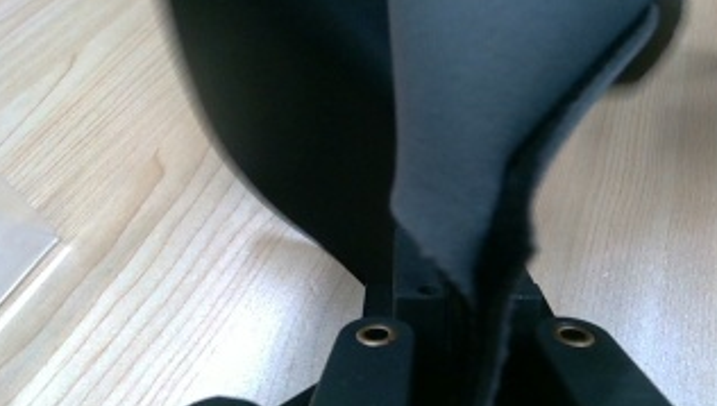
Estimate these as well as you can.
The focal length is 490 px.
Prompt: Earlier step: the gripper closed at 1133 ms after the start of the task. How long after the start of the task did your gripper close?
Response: 1133 ms

Prompt: I'd like the distance from the camera to the fabric @ [484, 94]. Answer in millimetres.
Response: around 61 millimeters

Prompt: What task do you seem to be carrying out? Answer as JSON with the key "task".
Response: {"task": "handling a piece of dark sheet material above a table"}

Prompt: From the camera, how far is the spot at pixel [461, 370]? Answer in millimetres.
Response: around 78 millimeters

Prompt: Assess if the spot at pixel [402, 320] is at a larger distance from the camera than the spot at pixel [166, 373]. Answer yes or no.
Response: no

Prompt: Say the depth of the spot at pixel [241, 184]. Answer in millimetres.
Response: around 325 millimeters

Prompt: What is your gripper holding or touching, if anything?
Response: It is holding a piece of dark, soft-looking sheet material that looks like cloth.

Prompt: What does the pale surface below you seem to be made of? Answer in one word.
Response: Wood

